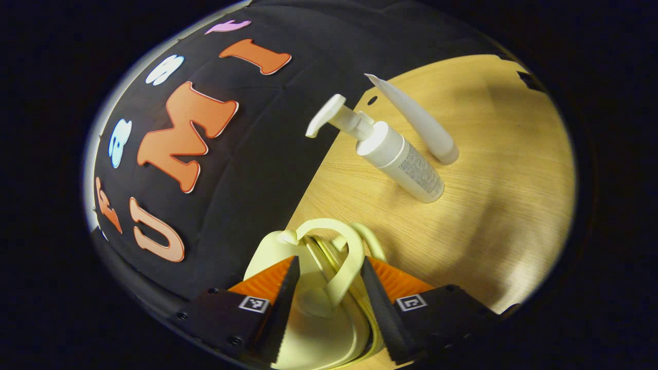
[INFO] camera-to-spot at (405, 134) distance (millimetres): 316
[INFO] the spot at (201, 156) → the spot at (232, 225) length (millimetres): 296
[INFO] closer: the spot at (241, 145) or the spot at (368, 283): spot at (368, 283)
